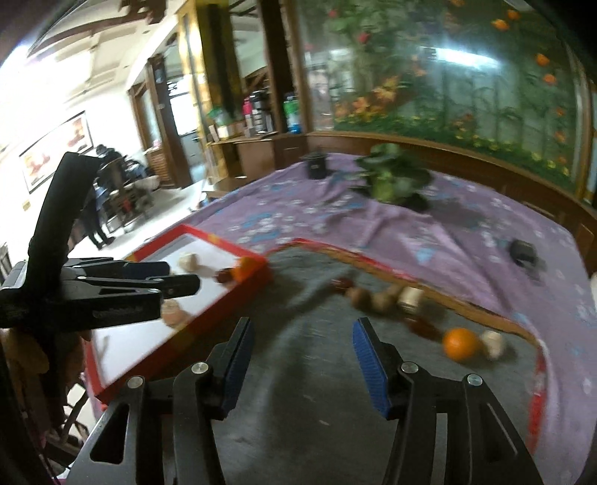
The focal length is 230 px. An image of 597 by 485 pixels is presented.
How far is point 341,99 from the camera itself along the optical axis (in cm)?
114.9

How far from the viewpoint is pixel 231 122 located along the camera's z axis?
172.3 cm

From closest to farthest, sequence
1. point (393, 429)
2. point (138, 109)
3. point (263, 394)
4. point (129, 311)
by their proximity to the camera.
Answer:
point (129, 311) → point (393, 429) → point (263, 394) → point (138, 109)

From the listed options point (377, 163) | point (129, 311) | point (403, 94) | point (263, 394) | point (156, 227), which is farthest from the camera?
point (156, 227)

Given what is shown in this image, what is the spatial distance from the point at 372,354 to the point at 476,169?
1.284m

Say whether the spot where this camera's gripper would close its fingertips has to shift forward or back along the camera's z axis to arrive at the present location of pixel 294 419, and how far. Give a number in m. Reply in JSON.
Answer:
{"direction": "forward", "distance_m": 0.028}

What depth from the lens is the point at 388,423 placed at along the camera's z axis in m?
0.144

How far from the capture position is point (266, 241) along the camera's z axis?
37.0 cm

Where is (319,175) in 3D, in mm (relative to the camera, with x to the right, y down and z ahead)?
(47, -231, 561)

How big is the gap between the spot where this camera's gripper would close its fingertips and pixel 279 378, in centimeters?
9.0

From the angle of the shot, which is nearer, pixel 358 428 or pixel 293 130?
pixel 358 428

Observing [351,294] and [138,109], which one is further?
[138,109]

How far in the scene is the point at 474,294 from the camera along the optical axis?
0.219 m

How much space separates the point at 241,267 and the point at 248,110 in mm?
1969

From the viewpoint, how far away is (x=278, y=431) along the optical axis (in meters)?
0.150

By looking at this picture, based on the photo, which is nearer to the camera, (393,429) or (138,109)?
(393,429)

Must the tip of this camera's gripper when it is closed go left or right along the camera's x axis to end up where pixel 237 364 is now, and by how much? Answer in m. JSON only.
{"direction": "left", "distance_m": 0.026}

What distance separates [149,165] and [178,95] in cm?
148.7

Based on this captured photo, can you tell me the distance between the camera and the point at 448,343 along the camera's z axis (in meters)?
0.172

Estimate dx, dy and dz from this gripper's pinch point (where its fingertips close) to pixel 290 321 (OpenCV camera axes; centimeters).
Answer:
(-1.3, 2.2, 10.8)

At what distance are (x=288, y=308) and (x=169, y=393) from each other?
0.621 ft

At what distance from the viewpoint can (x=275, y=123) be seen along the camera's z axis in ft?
4.939

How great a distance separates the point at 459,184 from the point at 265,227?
0.503 metres

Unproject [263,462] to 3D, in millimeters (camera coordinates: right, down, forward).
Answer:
(-29, 153, 128)

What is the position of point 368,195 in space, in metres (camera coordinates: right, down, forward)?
(0.142, -0.148, 0.455)

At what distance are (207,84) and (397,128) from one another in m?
1.720

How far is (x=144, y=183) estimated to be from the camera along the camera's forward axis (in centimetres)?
250.4
